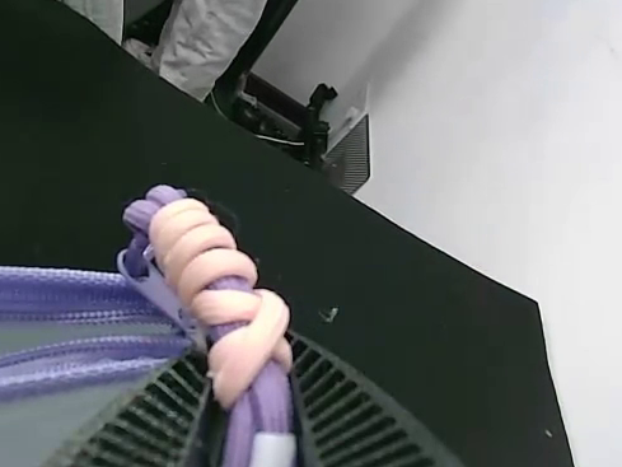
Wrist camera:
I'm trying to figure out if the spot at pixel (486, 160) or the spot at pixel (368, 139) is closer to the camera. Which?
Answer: spot at pixel (486, 160)
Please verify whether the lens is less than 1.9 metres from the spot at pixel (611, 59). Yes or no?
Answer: Yes
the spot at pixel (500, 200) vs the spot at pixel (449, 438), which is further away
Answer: spot at pixel (500, 200)
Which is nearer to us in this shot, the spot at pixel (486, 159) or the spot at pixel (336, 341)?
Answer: spot at pixel (336, 341)
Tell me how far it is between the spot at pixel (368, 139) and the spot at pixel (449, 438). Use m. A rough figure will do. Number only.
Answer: 1.10
